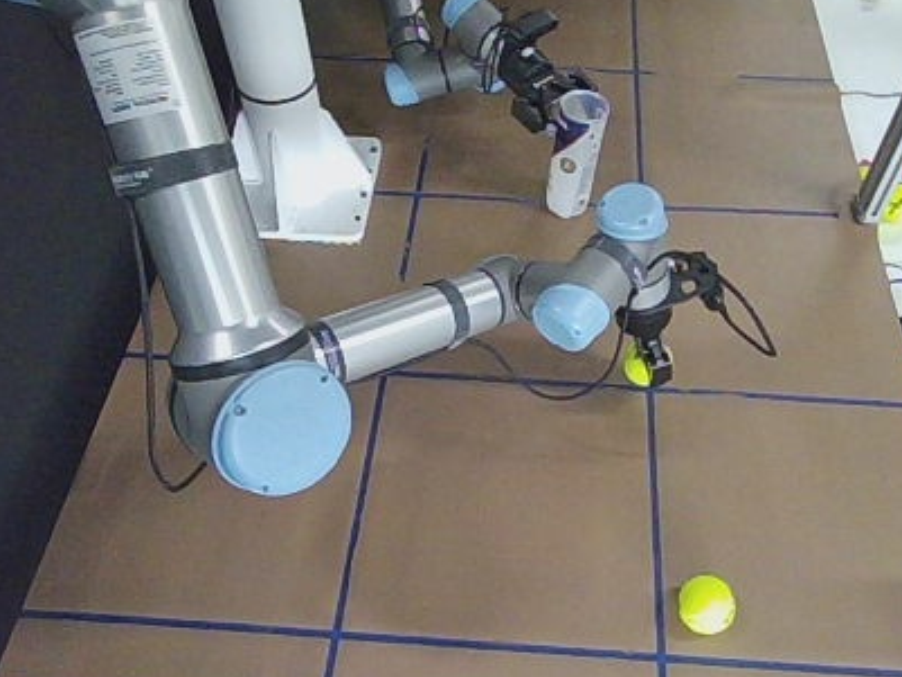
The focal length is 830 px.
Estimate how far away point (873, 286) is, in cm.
135.6
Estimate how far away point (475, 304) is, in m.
0.959
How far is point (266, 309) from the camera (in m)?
0.669
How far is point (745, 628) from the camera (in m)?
1.029
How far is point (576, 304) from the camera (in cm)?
89.1
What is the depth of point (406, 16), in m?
1.476
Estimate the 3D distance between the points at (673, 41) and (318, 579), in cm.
136.4
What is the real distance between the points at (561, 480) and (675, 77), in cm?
98.4
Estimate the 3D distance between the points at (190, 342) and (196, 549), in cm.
51.2
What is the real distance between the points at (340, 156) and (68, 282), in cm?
47.5
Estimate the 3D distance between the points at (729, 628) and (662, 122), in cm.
101.1
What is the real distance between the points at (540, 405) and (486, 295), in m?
0.297
